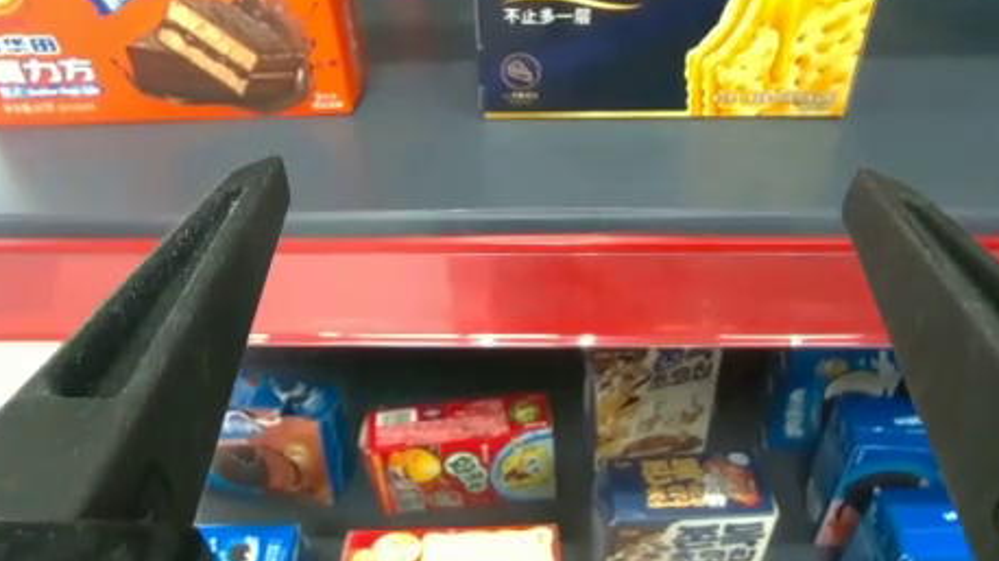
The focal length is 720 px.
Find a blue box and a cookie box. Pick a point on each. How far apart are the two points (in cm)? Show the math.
Blue box: at (284, 457), depth ≈ 59.5 cm
Cookie box: at (459, 452), depth ≈ 57.8 cm
Offset across the image ≈ 14.8 cm
Depth offset = 59.5 - 57.8 = 1.7 cm
Straight-line distance = √(offset across the image² + depth offset²) = √(14.8² + 1.7²) = 14.9 cm
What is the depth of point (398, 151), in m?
0.293
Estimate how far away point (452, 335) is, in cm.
26.4
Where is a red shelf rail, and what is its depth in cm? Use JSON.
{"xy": [576, 289], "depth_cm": 25.8}
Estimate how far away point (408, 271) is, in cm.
25.8
